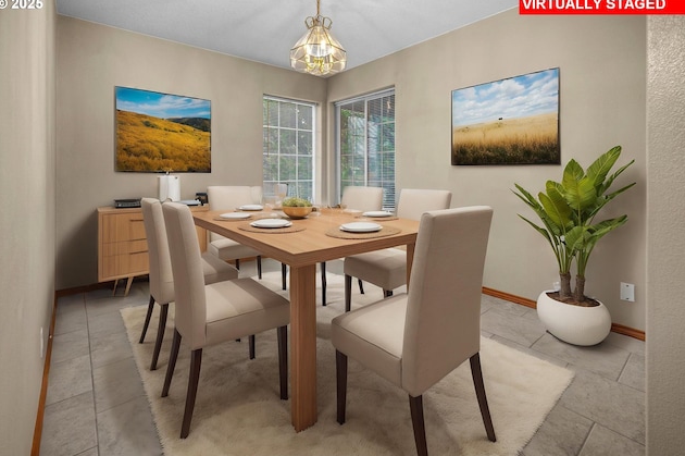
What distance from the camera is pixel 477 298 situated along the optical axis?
4.74 ft

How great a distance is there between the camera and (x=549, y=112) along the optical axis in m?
2.89

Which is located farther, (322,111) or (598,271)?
(322,111)

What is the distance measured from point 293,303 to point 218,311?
1.16 ft

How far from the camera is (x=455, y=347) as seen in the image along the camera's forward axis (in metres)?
1.36

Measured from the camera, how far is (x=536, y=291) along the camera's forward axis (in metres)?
3.04

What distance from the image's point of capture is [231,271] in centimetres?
235

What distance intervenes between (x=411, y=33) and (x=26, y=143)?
3393mm

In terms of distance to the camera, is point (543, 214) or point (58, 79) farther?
point (58, 79)

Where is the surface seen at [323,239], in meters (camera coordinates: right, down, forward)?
(-0.09, 0.05, 1.62)

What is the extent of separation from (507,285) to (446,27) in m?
2.57

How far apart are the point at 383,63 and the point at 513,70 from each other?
1.70m

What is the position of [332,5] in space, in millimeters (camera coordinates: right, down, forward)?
(-92, -1952, 3072)

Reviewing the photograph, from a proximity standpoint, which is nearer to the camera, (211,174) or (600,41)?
(600,41)

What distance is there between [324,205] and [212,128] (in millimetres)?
2253

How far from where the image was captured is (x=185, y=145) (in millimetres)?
3997

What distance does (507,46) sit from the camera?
10.2 ft

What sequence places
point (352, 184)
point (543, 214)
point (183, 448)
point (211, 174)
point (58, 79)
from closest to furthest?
point (183, 448)
point (543, 214)
point (58, 79)
point (211, 174)
point (352, 184)

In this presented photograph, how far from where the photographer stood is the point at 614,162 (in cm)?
242

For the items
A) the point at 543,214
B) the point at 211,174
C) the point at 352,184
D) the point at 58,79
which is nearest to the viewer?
the point at 543,214

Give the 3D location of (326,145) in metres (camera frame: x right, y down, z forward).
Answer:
(-0.24, -1.25, 5.29)

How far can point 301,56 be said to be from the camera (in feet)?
8.27

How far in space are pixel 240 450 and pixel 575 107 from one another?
3190 mm
